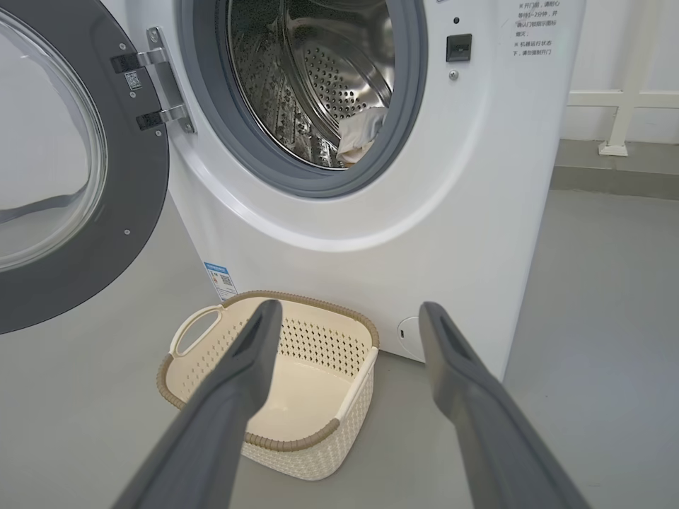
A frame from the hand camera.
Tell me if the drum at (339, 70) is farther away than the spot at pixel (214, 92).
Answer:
yes
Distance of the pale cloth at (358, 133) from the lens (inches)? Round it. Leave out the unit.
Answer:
20
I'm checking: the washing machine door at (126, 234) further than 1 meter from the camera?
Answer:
no
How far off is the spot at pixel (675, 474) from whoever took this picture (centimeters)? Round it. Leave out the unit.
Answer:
36
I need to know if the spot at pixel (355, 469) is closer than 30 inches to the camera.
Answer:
yes
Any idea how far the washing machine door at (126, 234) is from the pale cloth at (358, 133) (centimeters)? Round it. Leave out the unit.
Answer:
36
